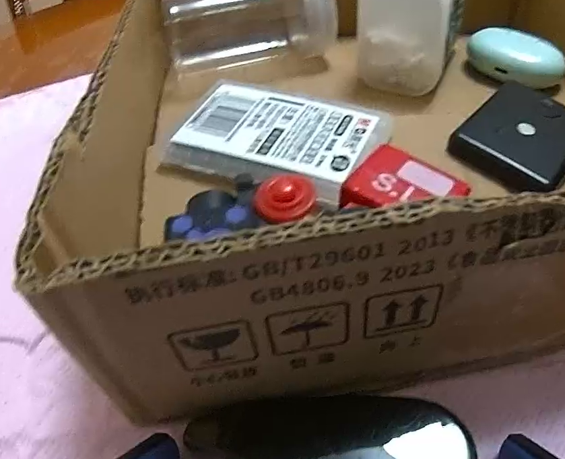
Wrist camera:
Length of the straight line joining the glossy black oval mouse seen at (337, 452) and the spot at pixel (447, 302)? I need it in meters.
approximately 0.052 m
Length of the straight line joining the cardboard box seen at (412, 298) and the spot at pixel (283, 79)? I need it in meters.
approximately 0.187 m
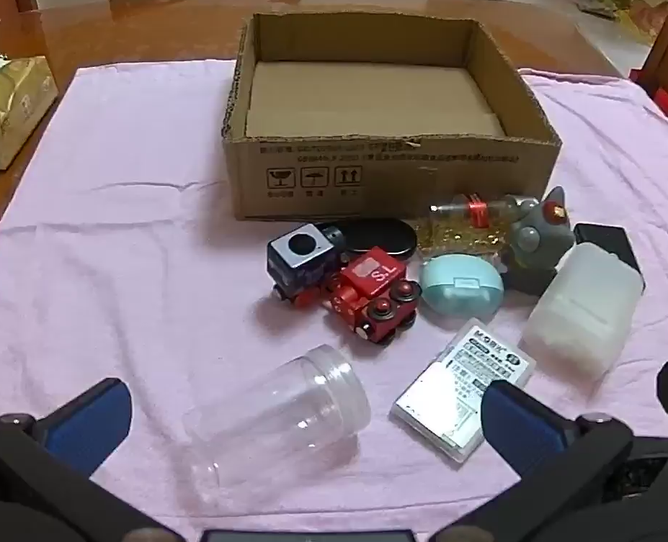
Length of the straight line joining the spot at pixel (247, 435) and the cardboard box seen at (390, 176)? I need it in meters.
approximately 0.205 m
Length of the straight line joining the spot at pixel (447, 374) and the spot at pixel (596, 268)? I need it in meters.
approximately 0.131 m
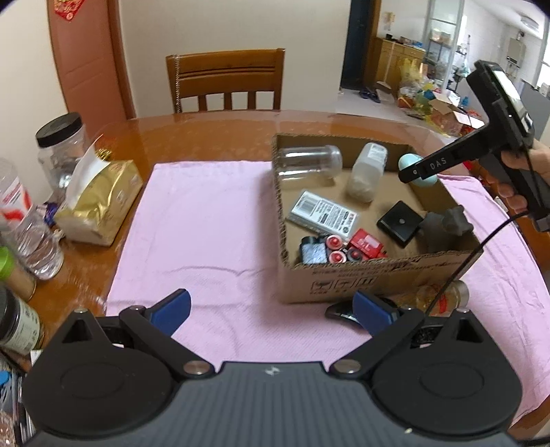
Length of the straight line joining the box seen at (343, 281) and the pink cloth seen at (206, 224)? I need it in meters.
approximately 0.198 m
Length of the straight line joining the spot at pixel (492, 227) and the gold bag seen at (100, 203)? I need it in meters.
approximately 0.663 m
